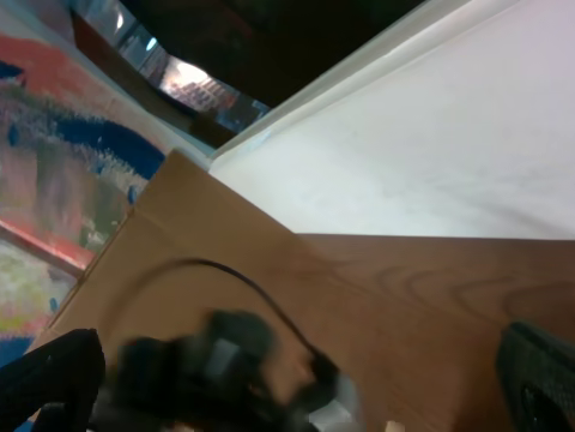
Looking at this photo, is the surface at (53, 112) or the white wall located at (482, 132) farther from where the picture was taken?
the surface at (53, 112)

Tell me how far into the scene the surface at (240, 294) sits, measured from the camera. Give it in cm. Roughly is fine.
approx. 124 cm

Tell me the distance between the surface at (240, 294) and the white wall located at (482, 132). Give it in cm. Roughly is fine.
approx. 95 cm

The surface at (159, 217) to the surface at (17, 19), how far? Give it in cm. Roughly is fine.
approx. 64 cm

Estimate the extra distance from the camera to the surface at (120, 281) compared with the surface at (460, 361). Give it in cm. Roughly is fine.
approx. 54 cm

